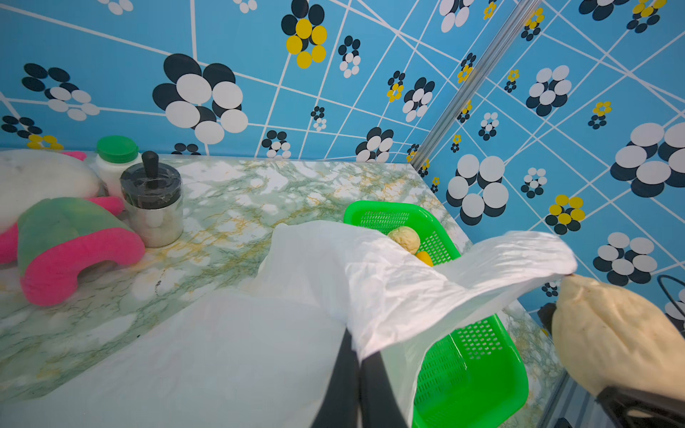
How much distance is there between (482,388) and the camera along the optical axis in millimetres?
420

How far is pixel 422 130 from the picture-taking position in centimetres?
86.8

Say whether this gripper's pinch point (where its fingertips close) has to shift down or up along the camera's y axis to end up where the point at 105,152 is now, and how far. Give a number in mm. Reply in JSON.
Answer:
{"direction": "up", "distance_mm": 107}

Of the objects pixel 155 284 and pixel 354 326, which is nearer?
pixel 354 326

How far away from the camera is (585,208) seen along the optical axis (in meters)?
0.602

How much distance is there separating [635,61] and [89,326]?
104.7 centimetres

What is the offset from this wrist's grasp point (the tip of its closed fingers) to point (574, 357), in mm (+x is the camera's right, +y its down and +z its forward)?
(161, 60, 84)

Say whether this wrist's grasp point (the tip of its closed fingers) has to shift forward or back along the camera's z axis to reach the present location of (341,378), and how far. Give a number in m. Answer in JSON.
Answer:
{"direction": "back", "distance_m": 0.028}

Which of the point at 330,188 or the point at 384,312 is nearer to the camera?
the point at 384,312

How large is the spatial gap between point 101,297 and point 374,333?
405 millimetres

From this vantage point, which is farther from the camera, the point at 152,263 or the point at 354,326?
the point at 152,263

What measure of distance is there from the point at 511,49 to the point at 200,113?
0.843 meters

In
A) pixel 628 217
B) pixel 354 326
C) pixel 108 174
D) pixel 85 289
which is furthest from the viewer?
pixel 628 217

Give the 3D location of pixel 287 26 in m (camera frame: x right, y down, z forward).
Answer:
(-0.133, -0.303, 0.453)

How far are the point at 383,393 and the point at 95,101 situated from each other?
589mm

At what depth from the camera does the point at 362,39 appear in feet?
1.766

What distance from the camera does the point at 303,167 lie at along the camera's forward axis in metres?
0.644

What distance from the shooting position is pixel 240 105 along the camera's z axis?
1.683ft

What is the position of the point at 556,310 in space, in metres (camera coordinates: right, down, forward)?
(0.163, 0.086, 0.197)

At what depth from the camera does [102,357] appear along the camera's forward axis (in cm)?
27.2

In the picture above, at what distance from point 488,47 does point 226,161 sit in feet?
2.620

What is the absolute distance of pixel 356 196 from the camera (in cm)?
66.6

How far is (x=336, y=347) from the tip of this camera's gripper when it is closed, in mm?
51

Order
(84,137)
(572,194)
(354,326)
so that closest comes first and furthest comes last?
(354,326), (84,137), (572,194)

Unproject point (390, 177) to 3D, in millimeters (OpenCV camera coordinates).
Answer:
(114, -66, 813)

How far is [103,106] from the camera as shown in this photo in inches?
16.02

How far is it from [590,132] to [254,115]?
807 millimetres
